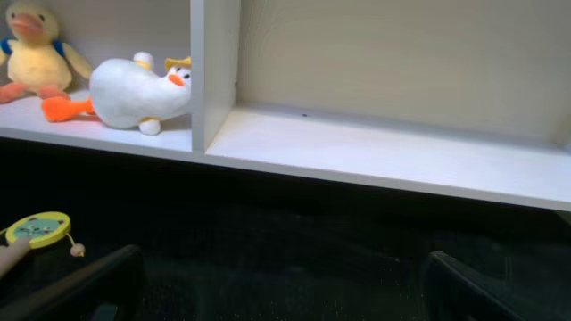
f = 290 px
To push the soft white plush duck at pixel (139, 98) off the farther of the photo's left and right edges, which side of it do I poke, right or left?
Answer:
left
Asked which side of the yellow plush duck at pixel (37, 54) the soft white plush duck at pixel (139, 98) is on, which answer would be a lie, right or left?
Answer:
left
Suppose a robot must pull the yellow plush duck at pixel (37, 54), not push it, so it lines up with the image centre. Which side of the yellow plush duck at pixel (37, 54) should the gripper hold, left or right?
Answer:
right
